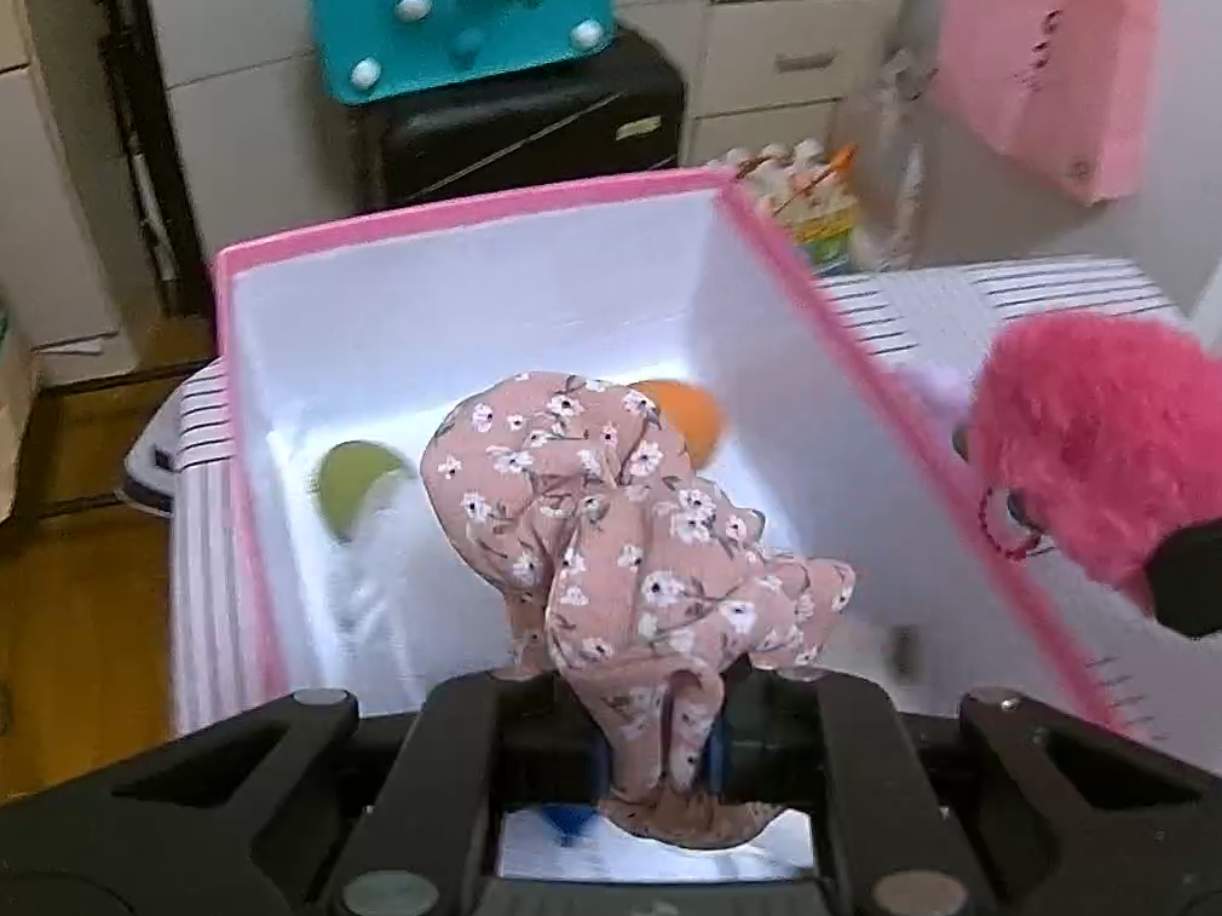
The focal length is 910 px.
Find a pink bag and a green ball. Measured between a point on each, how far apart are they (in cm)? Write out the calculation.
Pink bag: pixel (1045, 17), depth: about 90.4 cm
Green ball: pixel (352, 465), depth: about 32.4 cm
Difference in the image plane: about 75.3 cm
Depth difference = 90.4 - 32.4 = 58.0 cm
Straight-line distance = sqrt(difference in the image plane^2 + depth difference^2) = sqrt(75.3^2 + 58.0^2) = 95.0 cm
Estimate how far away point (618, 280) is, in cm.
37.1
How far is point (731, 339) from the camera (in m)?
0.375
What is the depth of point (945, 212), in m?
1.274
